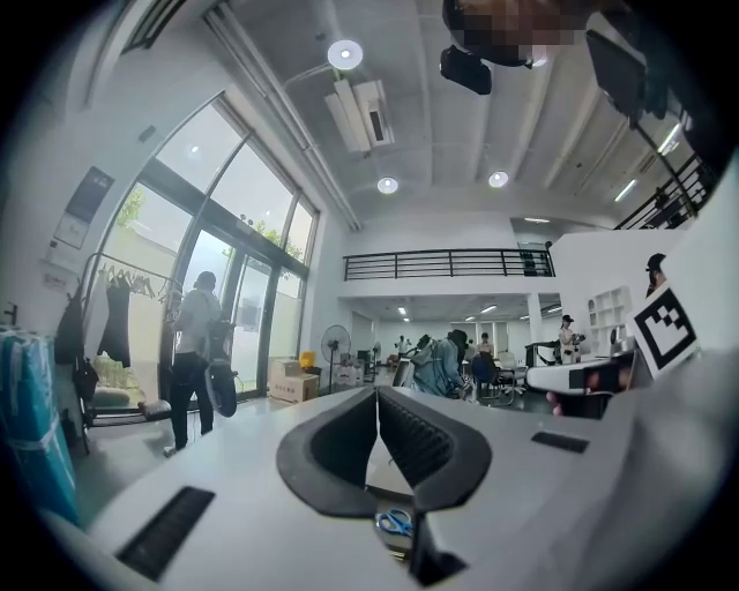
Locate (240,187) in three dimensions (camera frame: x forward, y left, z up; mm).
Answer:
(2071, 2084, 1746)

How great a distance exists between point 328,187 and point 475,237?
400.7 cm

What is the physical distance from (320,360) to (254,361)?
152.3cm

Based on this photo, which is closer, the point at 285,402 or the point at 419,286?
the point at 285,402

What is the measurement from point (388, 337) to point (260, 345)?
218.54 inches

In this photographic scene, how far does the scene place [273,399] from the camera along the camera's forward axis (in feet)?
7.686

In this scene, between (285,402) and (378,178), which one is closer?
(285,402)

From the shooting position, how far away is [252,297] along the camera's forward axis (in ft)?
8.077

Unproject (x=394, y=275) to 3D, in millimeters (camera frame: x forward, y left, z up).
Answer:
(4504, -553, 601)

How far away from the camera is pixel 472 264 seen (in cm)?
405.0

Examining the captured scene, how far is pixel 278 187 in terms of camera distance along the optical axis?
289.3 centimetres

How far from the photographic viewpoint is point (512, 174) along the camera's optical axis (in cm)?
369.5

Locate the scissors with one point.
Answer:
[394, 521]

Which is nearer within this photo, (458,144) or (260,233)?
(260,233)

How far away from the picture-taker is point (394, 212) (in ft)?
16.455

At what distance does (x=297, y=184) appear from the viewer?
3.302 meters

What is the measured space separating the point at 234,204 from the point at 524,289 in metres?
6.111

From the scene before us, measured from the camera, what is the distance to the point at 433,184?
4.621 meters
